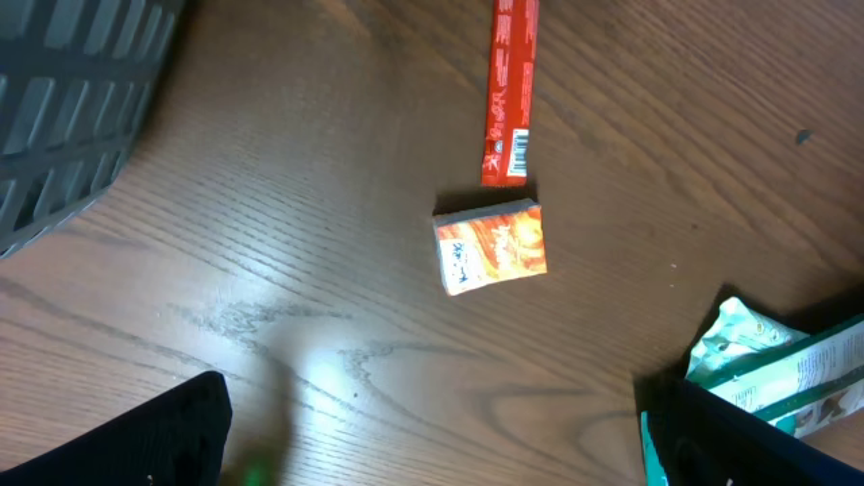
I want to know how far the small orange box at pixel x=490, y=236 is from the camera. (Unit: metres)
Depth: 0.294 m.
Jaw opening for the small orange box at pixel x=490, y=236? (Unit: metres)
Something like 0.071 m.
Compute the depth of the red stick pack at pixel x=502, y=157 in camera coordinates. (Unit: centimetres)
Approximately 30.2 cm.
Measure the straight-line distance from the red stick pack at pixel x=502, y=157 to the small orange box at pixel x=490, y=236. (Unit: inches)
Best guess: 2.2 in.
